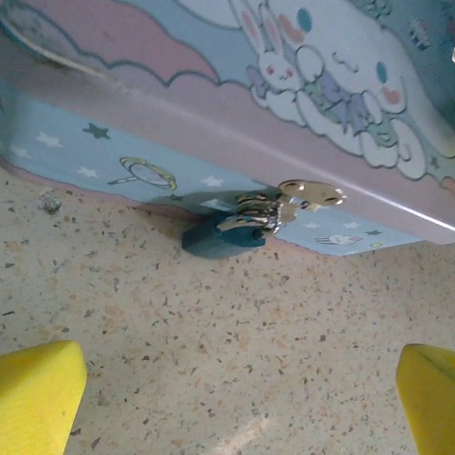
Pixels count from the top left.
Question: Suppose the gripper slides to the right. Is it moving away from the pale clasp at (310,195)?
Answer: no

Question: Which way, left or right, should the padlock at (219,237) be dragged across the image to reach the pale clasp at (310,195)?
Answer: right

